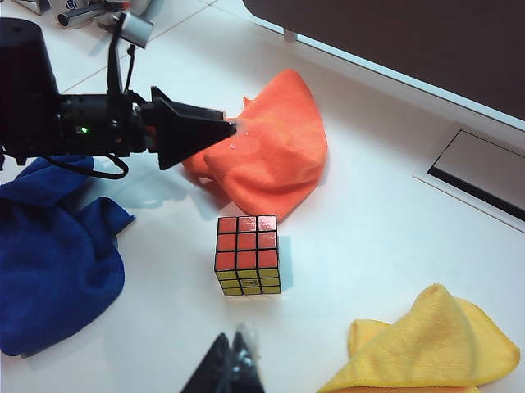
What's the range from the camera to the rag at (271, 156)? Roughly 42.4 centimeters.
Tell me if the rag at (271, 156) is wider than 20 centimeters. nope
